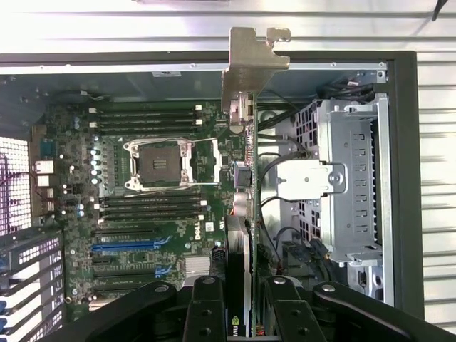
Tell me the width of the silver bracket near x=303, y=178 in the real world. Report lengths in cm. 4.8cm
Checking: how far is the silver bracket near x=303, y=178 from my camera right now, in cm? 34.1cm
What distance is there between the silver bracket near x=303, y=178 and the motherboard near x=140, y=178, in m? 0.226m
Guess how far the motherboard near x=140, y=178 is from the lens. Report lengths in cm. 40.3cm
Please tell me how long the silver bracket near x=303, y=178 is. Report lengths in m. 0.085m
